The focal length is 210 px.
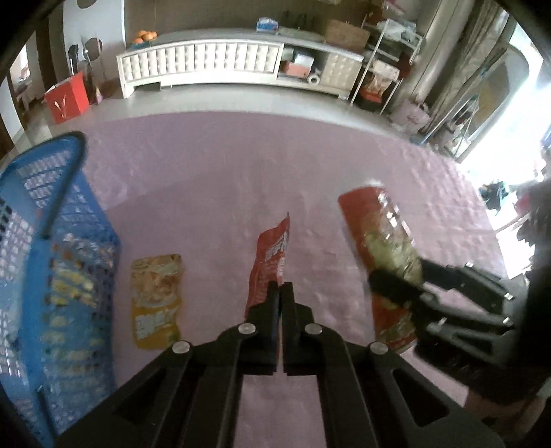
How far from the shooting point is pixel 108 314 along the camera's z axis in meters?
0.134

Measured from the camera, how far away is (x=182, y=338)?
14.7 cm

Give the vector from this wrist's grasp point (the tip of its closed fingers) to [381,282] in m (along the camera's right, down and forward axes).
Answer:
(0.058, -0.006, -0.024)

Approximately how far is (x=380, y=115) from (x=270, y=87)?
35.19 inches

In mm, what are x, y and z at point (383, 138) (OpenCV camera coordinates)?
(207, -183, 353)

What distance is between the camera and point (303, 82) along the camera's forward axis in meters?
1.190

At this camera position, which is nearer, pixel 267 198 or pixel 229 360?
pixel 229 360

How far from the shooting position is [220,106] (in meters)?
1.030

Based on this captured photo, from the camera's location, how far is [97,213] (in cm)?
13.4

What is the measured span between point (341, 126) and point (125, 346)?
1.428 feet

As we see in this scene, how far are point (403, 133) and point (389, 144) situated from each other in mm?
1355

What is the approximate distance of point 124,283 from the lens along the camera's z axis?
15.5 cm

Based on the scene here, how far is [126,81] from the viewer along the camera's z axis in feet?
2.899

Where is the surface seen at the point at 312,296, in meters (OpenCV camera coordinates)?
(0.031, 0.060, 0.187)

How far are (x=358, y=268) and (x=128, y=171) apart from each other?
11.84 inches

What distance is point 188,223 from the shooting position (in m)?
0.199

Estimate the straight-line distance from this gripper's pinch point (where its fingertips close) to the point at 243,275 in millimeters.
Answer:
63

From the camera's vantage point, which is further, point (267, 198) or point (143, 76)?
point (143, 76)

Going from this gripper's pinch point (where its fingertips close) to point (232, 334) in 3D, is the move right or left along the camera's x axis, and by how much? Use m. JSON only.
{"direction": "left", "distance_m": 0.018}

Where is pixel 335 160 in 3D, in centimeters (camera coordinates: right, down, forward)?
(8.1, -10.3, 28.6)

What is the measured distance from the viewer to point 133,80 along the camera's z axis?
0.896 meters

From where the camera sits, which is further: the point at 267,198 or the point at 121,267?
the point at 267,198

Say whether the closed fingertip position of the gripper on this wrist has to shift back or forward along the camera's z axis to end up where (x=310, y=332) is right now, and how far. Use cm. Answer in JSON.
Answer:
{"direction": "back", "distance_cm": 5.5}

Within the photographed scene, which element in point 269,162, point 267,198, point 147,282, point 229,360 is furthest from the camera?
point 269,162

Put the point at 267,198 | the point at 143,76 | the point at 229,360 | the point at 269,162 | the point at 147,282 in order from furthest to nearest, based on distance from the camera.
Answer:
the point at 143,76 → the point at 269,162 → the point at 267,198 → the point at 147,282 → the point at 229,360

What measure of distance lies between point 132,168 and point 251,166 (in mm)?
160

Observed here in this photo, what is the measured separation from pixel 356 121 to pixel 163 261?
143.4 centimetres
